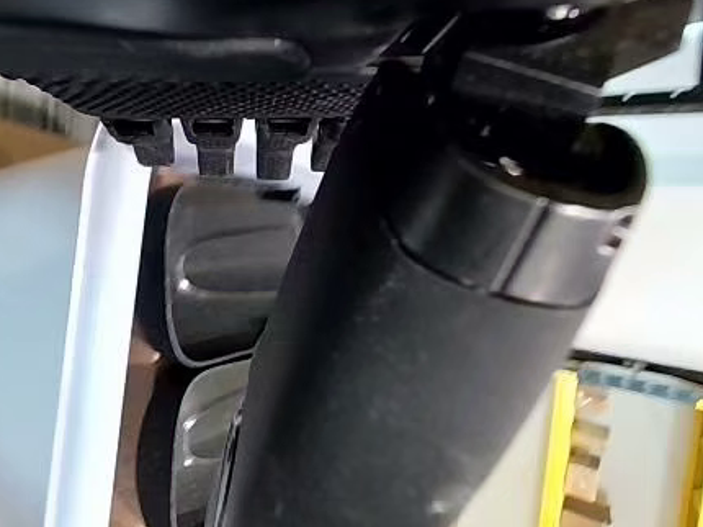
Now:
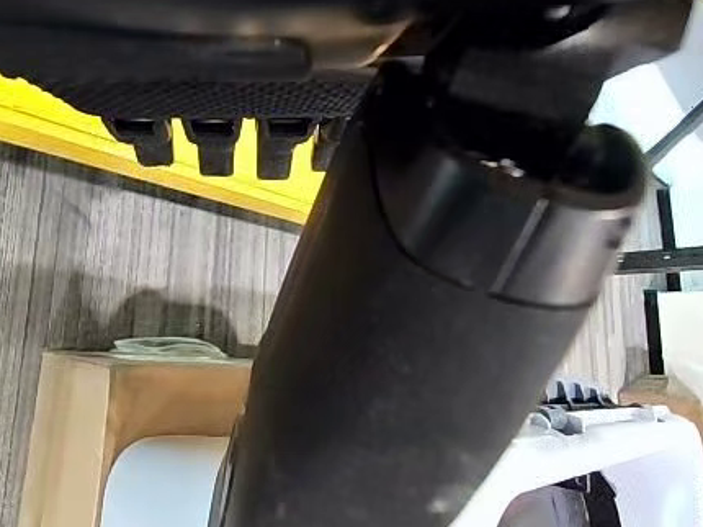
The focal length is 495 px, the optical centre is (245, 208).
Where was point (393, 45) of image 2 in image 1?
on the gripper
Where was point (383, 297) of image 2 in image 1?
on the gripper
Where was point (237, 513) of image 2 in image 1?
on the gripper
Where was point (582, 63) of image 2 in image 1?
on the gripper
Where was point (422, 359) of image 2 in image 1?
on the gripper
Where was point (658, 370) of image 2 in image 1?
hidden
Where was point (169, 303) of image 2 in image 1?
hidden
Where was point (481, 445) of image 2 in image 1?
on the gripper
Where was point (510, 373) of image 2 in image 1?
on the gripper
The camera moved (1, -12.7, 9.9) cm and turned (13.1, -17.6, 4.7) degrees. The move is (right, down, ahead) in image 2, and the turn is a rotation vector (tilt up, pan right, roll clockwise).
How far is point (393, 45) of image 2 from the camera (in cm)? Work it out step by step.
Match in image 1: it moves with the camera, so can't triangulate
Estimated depth ≈ 6.1 cm
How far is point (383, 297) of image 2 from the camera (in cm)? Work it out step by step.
Match in image 1: it moves with the camera, so can't triangulate
Estimated depth ≈ 6.3 cm
